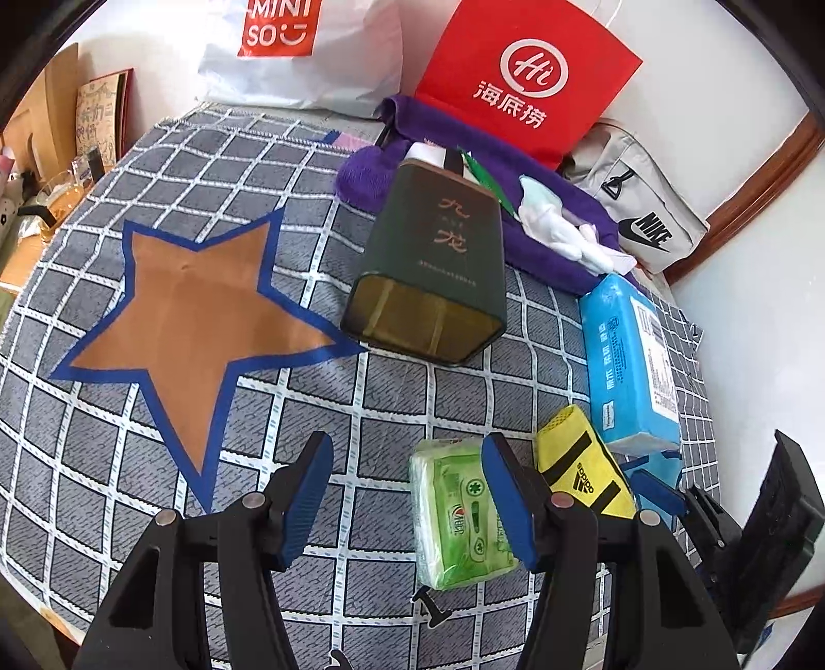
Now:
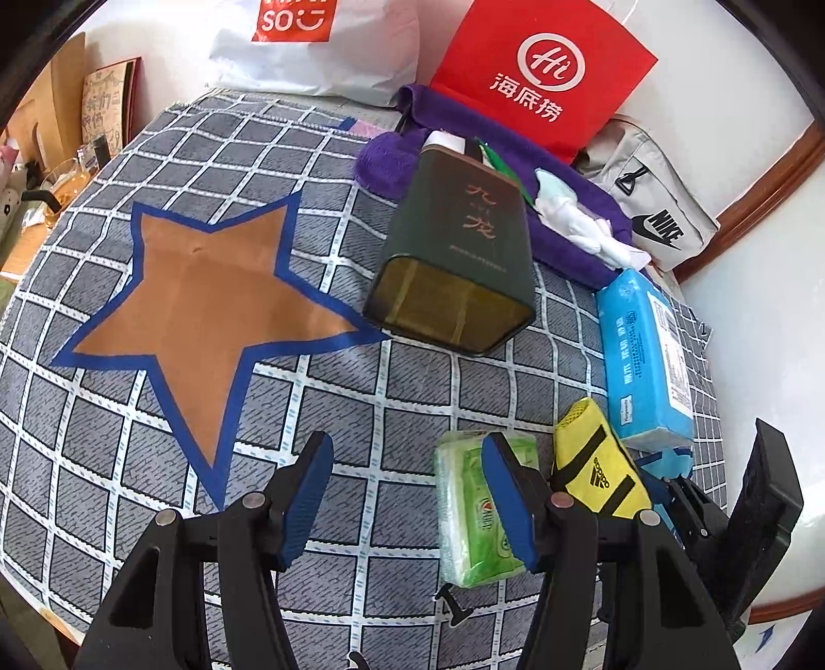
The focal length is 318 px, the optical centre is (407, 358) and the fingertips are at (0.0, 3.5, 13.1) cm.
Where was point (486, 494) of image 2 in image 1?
[459, 499]
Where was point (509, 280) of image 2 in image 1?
[480, 293]
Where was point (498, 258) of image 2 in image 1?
[469, 272]
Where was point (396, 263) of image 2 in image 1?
[368, 280]
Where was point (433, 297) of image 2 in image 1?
[408, 310]
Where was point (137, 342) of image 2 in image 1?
[130, 357]
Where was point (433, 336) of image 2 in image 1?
[409, 347]
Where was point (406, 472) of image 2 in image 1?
[381, 479]
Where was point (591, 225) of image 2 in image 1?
[572, 232]
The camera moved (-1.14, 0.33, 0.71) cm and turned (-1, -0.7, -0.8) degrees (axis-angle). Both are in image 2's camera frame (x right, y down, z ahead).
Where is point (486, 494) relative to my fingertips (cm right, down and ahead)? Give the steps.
Same point in image 1: (459, 499)
Lens distortion: too large to triangulate
Estimated depth ≈ 13.6 cm
Right of the camera ≈ 3.7 cm
Down from the camera ≈ 6.4 cm
From the fingertips = (right, down, depth) - fingertips = (3.7, 6.4, 13.6) - (0.0, 3.5, 13.1) = (3.7, 2.9, 0.5) cm
Would the fingertips close on that exact spot? no
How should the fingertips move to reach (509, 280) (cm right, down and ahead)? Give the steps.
Same point in image 1: (480, 293)
Lens distortion: too large to triangulate
Estimated depth ≈ 14.5 cm
Right of the camera ≈ 4.9 cm
Down from the camera ≈ -3.8 cm
From the fingertips = (right, down, depth) - fingertips = (4.9, -3.8, 14.5) - (0.0, 3.5, 13.1) = (4.9, -7.3, 1.4) cm
Would the fingertips close on that exact spot? no
